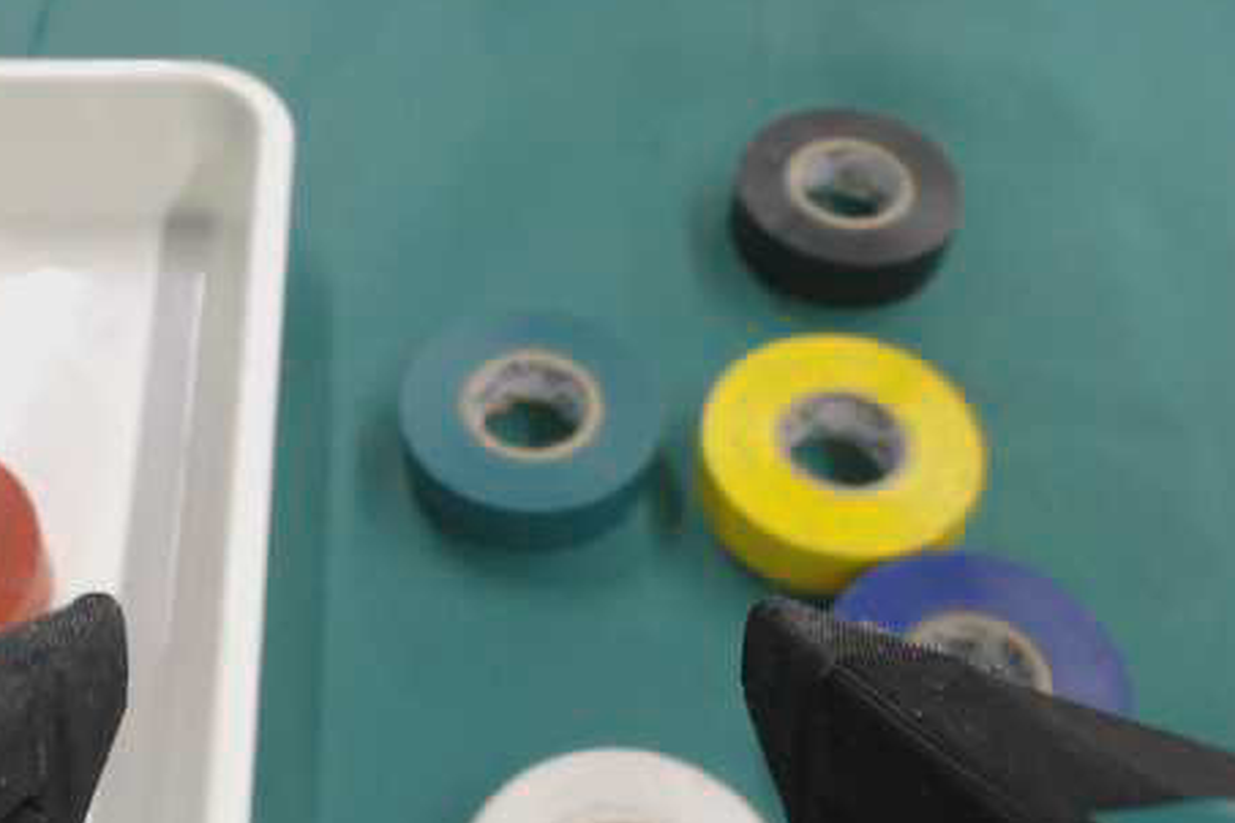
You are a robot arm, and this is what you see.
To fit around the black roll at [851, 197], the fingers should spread 6.4 centimetres.
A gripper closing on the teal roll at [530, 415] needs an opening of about 6.8 centimetres.
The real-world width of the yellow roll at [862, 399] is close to 7.9 centimetres.
